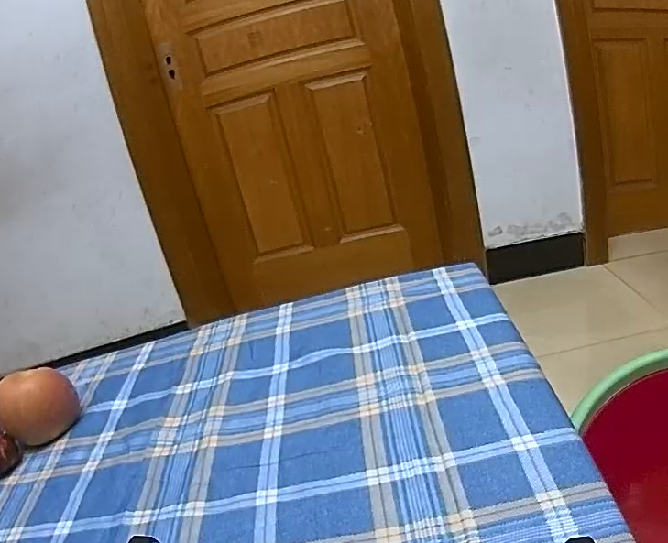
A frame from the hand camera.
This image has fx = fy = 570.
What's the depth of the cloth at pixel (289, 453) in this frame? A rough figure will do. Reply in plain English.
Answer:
It's about 34cm away.
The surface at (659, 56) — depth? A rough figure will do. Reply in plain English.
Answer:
That's 175cm.
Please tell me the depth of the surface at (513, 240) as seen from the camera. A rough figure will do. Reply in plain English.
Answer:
The depth is 177cm.
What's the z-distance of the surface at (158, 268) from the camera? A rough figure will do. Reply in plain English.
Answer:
Maybe 175cm.
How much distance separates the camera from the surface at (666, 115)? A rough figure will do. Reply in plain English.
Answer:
Somewhere near 183cm.
